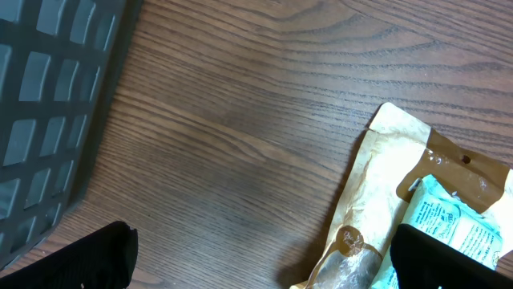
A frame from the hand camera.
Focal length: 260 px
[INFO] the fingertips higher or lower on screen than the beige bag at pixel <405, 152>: Lower
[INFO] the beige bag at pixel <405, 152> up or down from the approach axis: Down
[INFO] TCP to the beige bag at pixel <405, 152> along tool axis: 10.5 centimetres
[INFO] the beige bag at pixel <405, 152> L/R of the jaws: Right
